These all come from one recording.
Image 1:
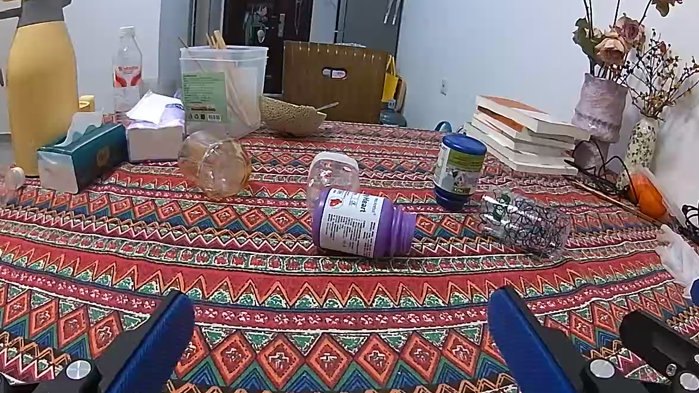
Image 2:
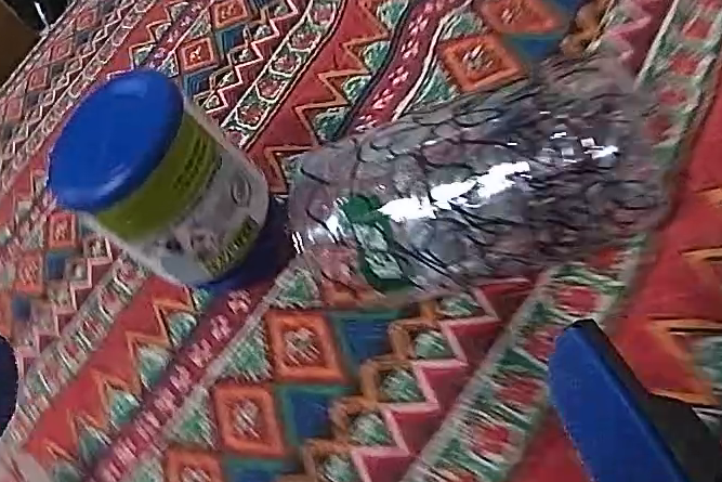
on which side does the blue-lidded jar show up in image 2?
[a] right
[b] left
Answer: b
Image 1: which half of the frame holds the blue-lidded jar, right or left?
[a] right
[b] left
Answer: a
